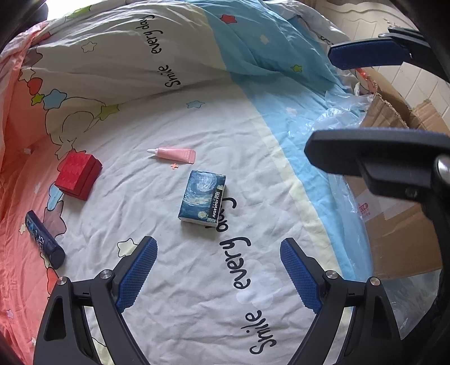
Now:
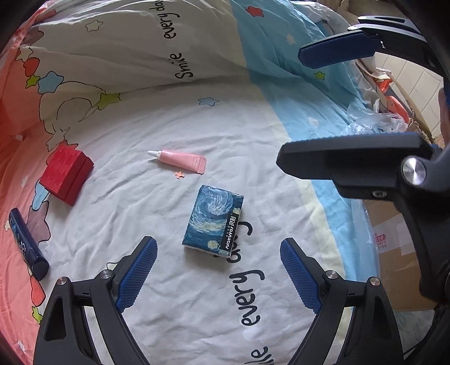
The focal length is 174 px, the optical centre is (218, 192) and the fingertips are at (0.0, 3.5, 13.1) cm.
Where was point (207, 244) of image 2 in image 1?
[197, 214]
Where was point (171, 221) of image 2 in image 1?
[169, 203]
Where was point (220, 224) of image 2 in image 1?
[207, 198]
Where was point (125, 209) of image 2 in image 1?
[132, 197]
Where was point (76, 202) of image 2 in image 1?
[89, 197]
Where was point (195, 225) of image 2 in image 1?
[188, 201]
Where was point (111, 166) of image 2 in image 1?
[117, 165]
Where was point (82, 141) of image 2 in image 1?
[89, 148]
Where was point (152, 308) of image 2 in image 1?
[156, 276]
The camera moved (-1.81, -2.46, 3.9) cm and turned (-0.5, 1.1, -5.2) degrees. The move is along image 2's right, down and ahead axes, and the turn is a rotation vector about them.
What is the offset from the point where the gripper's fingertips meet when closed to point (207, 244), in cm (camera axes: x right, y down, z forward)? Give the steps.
In image 1: (197, 214)
Lens distortion: small
Corrected for the turn = (197, 214) rotated by (0.5, -1.1, 5.2) degrees = (192, 210)
Disparity in y = 210 - 244 = -34 px
Pixels from centre = 210 - 192 = 18 px
Depth = (focal length × move down - pixels from centre × move ahead) / disparity = (174 × (-2.46) - 18 × 3.9) / (-34) = (-428.04 - 70.2) / (-34) = -498.24 / (-34) = 14.7 cm
Right of the camera ≈ -1.0 cm
Down from the camera ≈ 4.5 cm
Offset = (right, down, depth) - fingertips = (-1.0, 4.5, 14.7) - (0.0, 3.5, 13.1) = (-1.0, 1.0, 1.6) cm
Between the fingers? maybe
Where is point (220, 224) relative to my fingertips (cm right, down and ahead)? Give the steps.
In image 1: (207, 198)
Lens distortion: small
Corrected for the turn = (207, 198) rotated by (0.5, -1.1, 5.2) degrees = (203, 195)
Disparity in y = 195 - 224 = -29 px
Pixels from centre = 195 - 192 = 3 px
Depth = (focal length × move down - pixels from centre × move ahead) / disparity = (174 × (-2.46) - 3 × 3.9) / (-29) = (-428.04 - 11.7) / (-29) = -439.74 / (-29) = 15.2 cm
Right of the camera = (x - centre x) × depth / focal length = (220 - 218) × 15.2 / 174 = 0.2 cm
Down from the camera = (y - centre y) × depth / focal length = (224 - 192) × 15.2 / 174 = 2.8 cm
Offset = (right, down, depth) - fingertips = (0.2, 2.8, 15.2) - (0.0, 3.5, 13.1) = (0.2, -0.7, 2.1) cm
Between the fingers? no
